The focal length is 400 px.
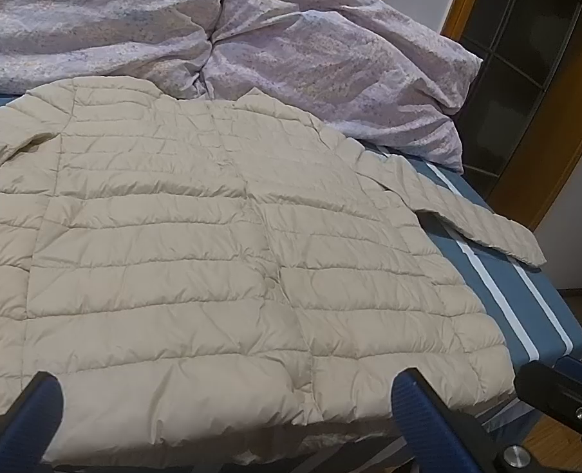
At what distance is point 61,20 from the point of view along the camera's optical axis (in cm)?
49.3

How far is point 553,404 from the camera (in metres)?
0.12

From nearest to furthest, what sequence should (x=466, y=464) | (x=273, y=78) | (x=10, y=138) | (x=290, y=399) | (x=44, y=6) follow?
(x=466, y=464)
(x=290, y=399)
(x=10, y=138)
(x=44, y=6)
(x=273, y=78)

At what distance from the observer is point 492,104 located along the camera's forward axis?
1556mm

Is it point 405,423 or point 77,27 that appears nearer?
point 405,423

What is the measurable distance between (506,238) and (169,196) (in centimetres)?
58.7

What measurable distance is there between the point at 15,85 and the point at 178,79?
27.7 cm

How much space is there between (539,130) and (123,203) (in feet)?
6.37

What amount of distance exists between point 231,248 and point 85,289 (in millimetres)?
125

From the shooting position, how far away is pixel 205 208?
362 mm

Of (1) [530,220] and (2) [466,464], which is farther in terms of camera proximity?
(1) [530,220]

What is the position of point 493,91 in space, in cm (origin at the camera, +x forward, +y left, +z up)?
(151.1, -91.3, 64.2)

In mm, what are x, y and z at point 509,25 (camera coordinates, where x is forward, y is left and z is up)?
(1325, -962, 897)

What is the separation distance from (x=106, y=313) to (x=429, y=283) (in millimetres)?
324

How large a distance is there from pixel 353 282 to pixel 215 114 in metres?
0.36

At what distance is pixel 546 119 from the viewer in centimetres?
156.3

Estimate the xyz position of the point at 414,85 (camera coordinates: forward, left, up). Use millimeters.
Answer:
(722, -251, 297)

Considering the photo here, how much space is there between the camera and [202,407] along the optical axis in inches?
8.20

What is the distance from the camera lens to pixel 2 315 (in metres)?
0.21

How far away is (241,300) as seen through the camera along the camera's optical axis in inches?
11.03

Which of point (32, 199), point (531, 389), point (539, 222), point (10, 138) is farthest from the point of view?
point (539, 222)

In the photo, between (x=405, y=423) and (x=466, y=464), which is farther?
(x=405, y=423)

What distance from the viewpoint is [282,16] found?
0.62m
